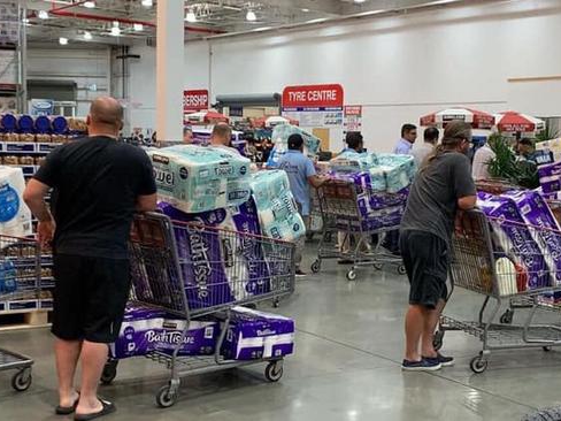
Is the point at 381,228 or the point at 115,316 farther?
the point at 381,228

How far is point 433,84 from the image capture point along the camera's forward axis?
18302 mm

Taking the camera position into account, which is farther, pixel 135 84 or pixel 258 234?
pixel 135 84

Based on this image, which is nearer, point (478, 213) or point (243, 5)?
point (478, 213)

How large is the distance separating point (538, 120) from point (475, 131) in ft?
8.82

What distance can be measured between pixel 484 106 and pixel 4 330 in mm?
13510

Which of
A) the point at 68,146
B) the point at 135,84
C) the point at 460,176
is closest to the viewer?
the point at 68,146

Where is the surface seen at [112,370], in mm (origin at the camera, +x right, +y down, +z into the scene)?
(-985, 938, 4535)

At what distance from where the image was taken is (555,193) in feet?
20.9

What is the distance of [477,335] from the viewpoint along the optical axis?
5.14 metres

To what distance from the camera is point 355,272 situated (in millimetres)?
8666

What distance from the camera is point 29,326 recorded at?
5819mm

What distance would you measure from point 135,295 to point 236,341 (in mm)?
651

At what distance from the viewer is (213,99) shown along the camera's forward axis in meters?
25.9

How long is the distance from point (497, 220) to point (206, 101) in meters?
18.3

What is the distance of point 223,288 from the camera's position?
4401 mm

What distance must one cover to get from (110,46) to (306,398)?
1056 inches

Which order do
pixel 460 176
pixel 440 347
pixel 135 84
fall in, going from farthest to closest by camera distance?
pixel 135 84, pixel 440 347, pixel 460 176

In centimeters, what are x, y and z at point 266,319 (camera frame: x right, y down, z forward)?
(-9, 65, 465)

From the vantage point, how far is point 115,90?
29.4 meters

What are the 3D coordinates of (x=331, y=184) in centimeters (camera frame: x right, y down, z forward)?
(57, -29, 856)

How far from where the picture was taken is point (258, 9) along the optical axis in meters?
21.3

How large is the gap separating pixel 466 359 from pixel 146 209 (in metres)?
2.62
